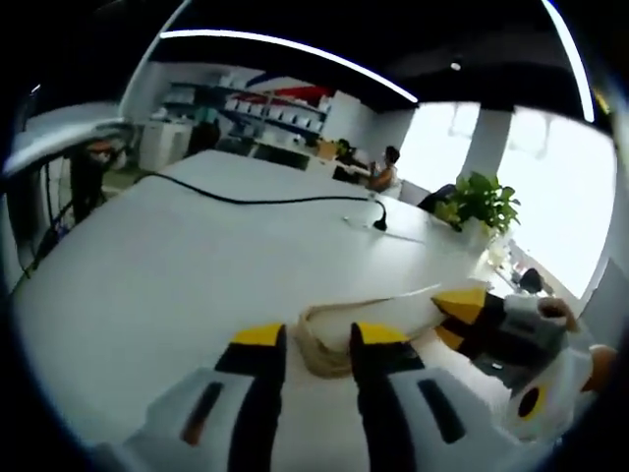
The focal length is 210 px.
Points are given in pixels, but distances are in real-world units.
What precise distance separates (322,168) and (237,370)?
2838mm

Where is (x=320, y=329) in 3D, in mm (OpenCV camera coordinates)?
(0, 60, 118)

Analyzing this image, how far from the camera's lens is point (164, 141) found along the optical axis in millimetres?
2007

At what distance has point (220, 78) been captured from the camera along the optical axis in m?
3.17

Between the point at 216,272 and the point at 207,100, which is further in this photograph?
the point at 207,100

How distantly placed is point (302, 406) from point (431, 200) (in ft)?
5.23

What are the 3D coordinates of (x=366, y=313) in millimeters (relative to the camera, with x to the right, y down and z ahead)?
(31, 56, 133)

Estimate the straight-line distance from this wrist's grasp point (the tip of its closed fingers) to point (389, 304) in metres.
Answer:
0.06

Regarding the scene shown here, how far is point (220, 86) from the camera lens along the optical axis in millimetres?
3264

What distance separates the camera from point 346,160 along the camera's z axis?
3.04m

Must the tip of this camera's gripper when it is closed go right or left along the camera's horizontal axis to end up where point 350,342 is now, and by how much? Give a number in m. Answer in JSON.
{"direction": "right", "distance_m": 0.020}

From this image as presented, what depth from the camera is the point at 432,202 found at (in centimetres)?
137.4

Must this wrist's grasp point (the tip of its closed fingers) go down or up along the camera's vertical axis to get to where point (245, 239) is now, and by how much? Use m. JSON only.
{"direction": "up", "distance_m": 0.042}

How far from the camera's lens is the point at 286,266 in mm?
226

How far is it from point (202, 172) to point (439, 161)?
337.2cm

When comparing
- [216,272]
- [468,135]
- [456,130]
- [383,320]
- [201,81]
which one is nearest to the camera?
[383,320]

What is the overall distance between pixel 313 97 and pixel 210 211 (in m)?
4.89

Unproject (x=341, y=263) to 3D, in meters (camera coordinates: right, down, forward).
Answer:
(0.028, 0.041, 0.276)

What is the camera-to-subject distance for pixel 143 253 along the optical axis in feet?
0.49

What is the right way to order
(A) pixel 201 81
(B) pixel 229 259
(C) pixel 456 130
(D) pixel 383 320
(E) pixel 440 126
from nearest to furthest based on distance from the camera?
(D) pixel 383 320, (B) pixel 229 259, (C) pixel 456 130, (E) pixel 440 126, (A) pixel 201 81

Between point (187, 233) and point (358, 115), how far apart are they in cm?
520.8

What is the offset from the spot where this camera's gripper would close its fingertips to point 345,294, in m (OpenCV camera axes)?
(0.029, 0.016, 0.090)

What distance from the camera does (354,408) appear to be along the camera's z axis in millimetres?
97

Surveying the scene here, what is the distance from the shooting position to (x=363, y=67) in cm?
267.5

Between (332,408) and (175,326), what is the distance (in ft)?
0.39

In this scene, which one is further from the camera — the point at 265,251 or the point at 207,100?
the point at 207,100

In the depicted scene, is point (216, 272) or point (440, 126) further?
point (440, 126)
